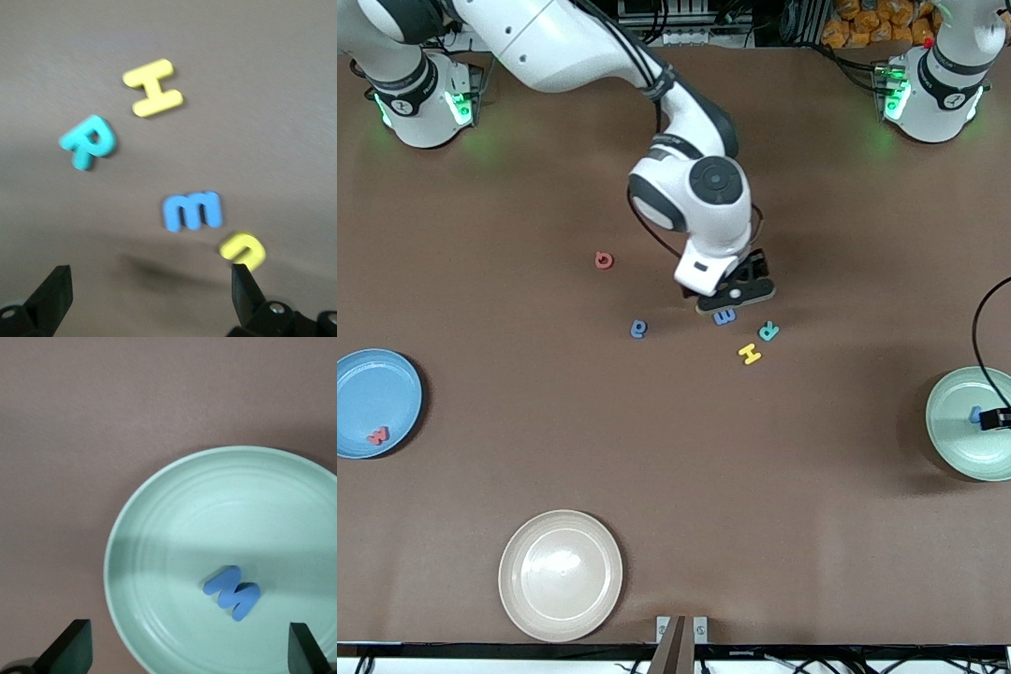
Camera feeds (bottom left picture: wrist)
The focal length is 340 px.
I need to know: is the spot at pixel (290, 360) nearer the camera than the spot at pixel (124, 658) is? True or false?

true

I need to know: is the spot at pixel (64, 598) nearer the camera than the spot at pixel (205, 475) is? True or false?

false

What distance separates the mint green plate located at (295, 510) from the camera?

0.225 meters

Estimate, in the real 3D scene, the distance from the spot at pixel (279, 514) to the blue letter located at (233, 592).

0.068 meters

depth from camera for the blue letter located at (233, 592)

0.245 meters

